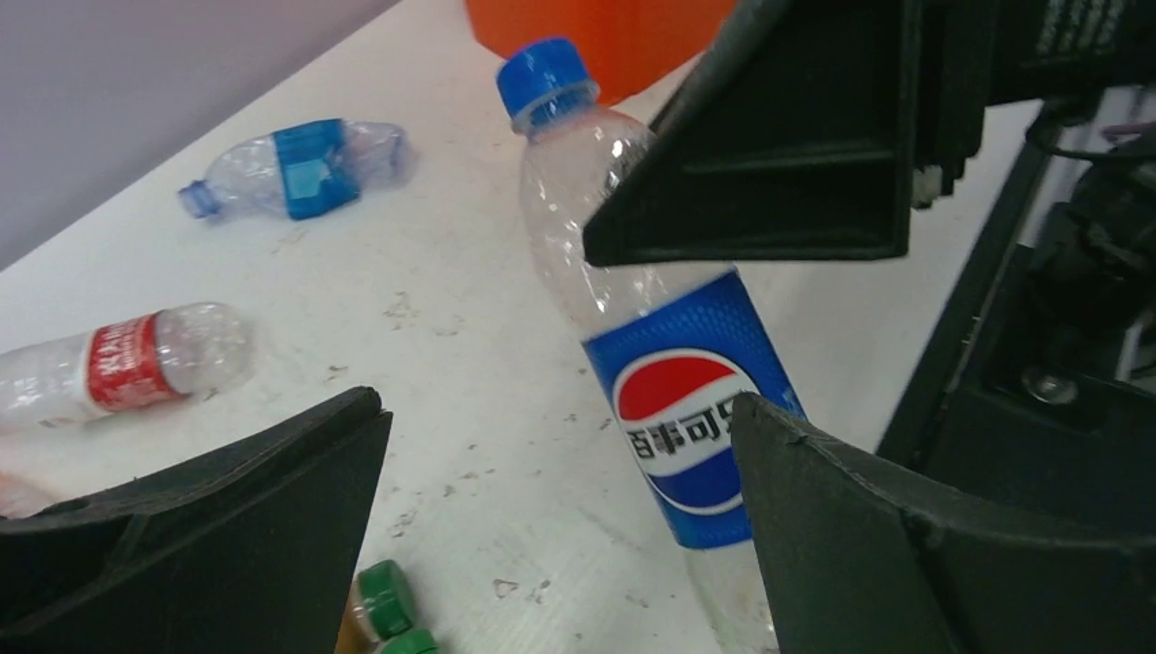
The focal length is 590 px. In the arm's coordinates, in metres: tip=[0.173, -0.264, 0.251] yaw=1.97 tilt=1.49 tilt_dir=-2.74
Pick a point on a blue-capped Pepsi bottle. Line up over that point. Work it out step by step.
Blue-capped Pepsi bottle: pixel (676, 344)
Going straight down, the gripper lands at: (592, 595)
Error right in the image ≈ 0.034 m
Error up in the image ≈ 0.026 m
Image right, in the arm's axes = (cos(yaw), sin(yaw)) = (cos(1.97), sin(1.97)) = (-0.389, 0.921)
Image up, in the arm's axes = (-sin(yaw), cos(yaw)) = (-0.921, -0.389)
Move = error right * image right + error up * image up = 0.034 * (-0.389, 0.921) + 0.026 * (-0.921, -0.389) = (-0.037, 0.021) m
Goal = tip + move = (0.173, -0.264) + (-0.037, 0.021) = (0.136, -0.243) m
Length of the move = sqrt((-0.037)^2 + 0.021^2) = 0.043 m
Lined up before moving (within 0.02 m)? 0.043 >= 0.02, so no
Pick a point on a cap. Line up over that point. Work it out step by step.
Cap: pixel (543, 68)
Going straight down, the gripper lands at: (592, 595)
Error right in the image ≈ -0.004 m
Error up in the image ≈ 0.101 m
Image right, in the arm's axes = (cos(yaw), sin(yaw)) = (cos(1.97), sin(1.97)) = (-0.389, 0.921)
Image up, in the arm's axes = (-sin(yaw), cos(yaw)) = (-0.921, -0.389)
Move = error right * image right + error up * image up = -0.004 * (-0.389, 0.921) + 0.101 * (-0.921, -0.389) = (-0.091, -0.043) m
Goal = tip + move = (0.173, -0.264) + (-0.091, -0.043) = (0.082, -0.307) m
Length of the move = sqrt((-0.091)^2 + (-0.043)^2) = 0.101 m
Lined up before moving (within 0.02 m)? 0.101 >= 0.02, so no
